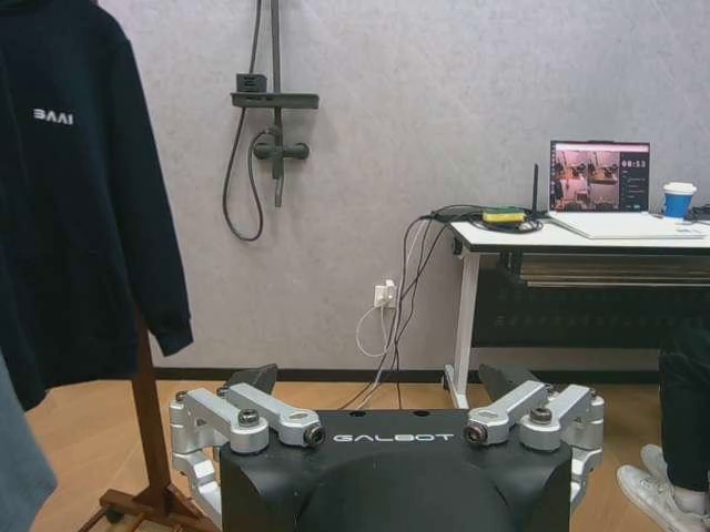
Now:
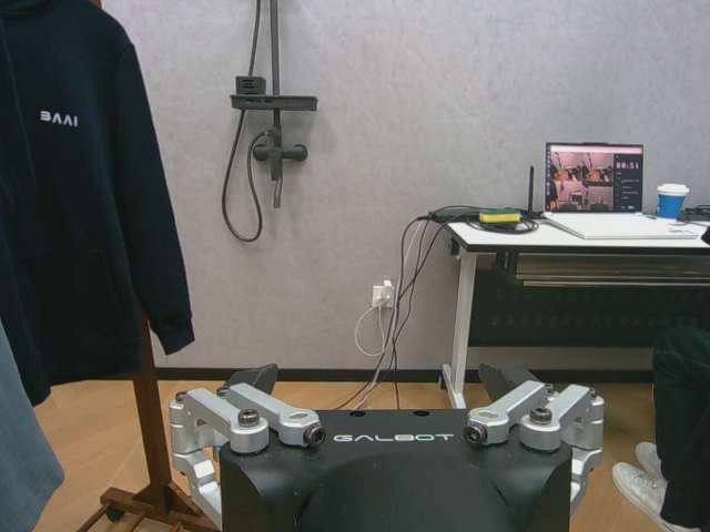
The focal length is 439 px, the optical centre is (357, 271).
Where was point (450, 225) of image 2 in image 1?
[454, 224]
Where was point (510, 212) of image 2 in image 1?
[514, 211]
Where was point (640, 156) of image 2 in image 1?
[647, 155]
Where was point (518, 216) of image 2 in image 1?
[522, 215]
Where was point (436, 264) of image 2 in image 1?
[439, 264]
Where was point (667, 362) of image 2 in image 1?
[673, 364]
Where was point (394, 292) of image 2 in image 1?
[396, 292]
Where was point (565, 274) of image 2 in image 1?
[570, 274]
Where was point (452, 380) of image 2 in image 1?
[454, 381]
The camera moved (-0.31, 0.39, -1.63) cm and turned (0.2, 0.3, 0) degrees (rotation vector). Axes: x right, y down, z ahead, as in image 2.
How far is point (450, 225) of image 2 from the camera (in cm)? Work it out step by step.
In image 1: (454, 224)
Lens distortion: small
With the camera's turn undone = (454, 224) rotated by (-0.2, -0.3, 0) degrees = (452, 226)
Disparity in x = 452 - 450 = 2 px, too small to triangulate
Depth ~ 133.9 cm
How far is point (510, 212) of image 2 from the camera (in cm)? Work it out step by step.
In image 1: (514, 211)
Lens distortion: small
With the camera's turn undone = (514, 211) rotated by (-0.2, -0.3, 0) degrees = (511, 213)
Disparity in x = 511 - 510 = 1 px, too small to triangulate
Depth ~ 135.6 cm
